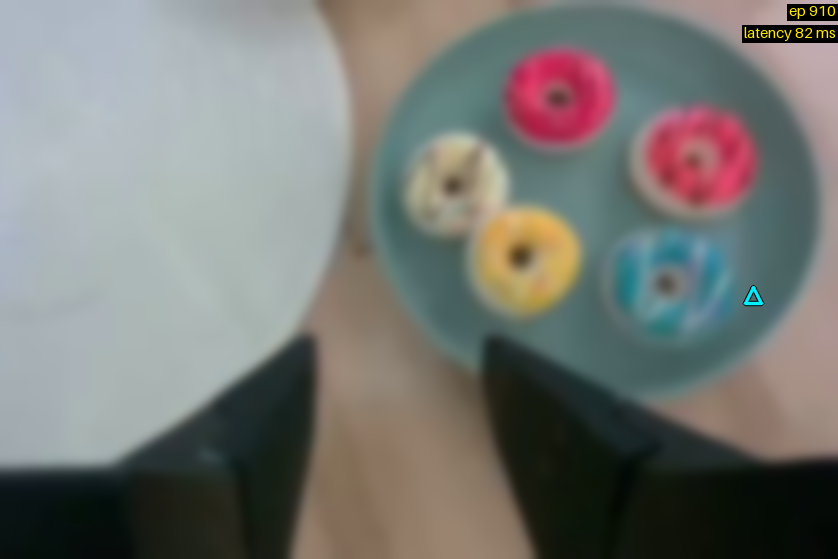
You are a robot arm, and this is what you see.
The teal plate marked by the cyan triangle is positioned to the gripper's right.
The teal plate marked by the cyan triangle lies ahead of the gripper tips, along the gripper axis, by 4in.
